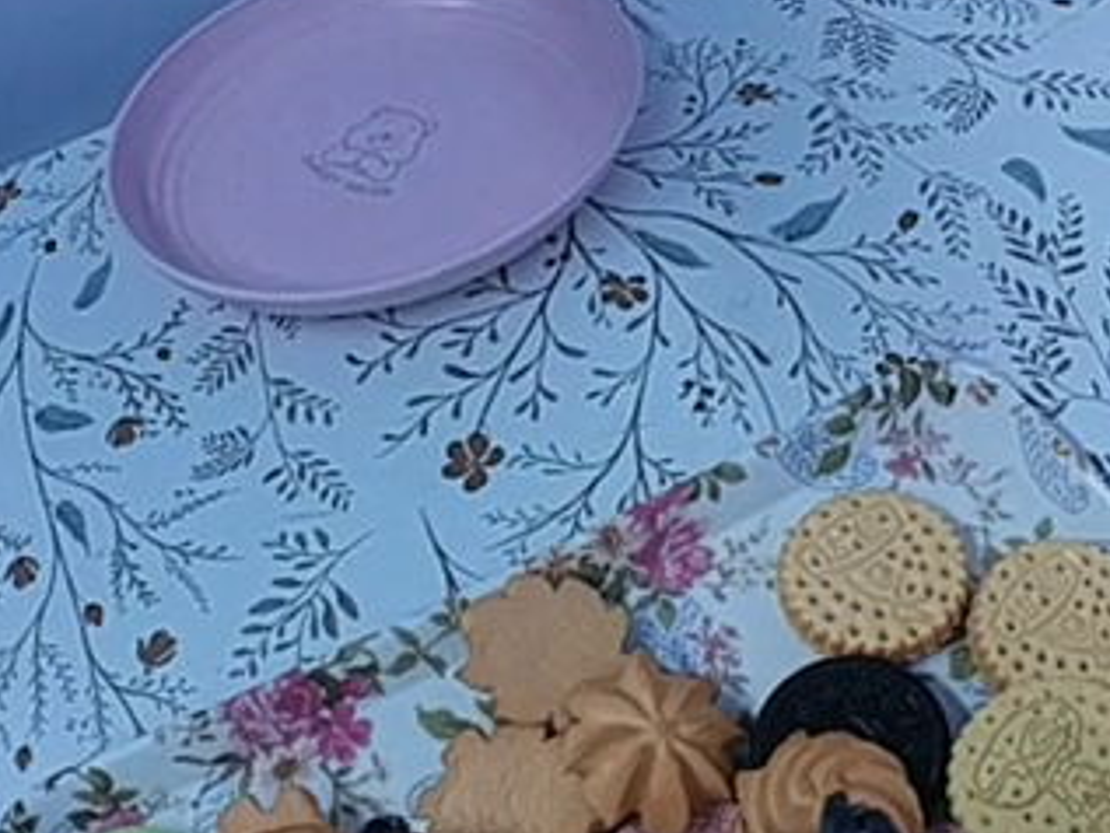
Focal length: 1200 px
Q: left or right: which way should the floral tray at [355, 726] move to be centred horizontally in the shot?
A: Right.
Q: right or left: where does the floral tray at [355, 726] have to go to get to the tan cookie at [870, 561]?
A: Right.
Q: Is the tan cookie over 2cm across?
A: Yes.
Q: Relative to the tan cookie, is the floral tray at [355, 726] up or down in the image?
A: Down.
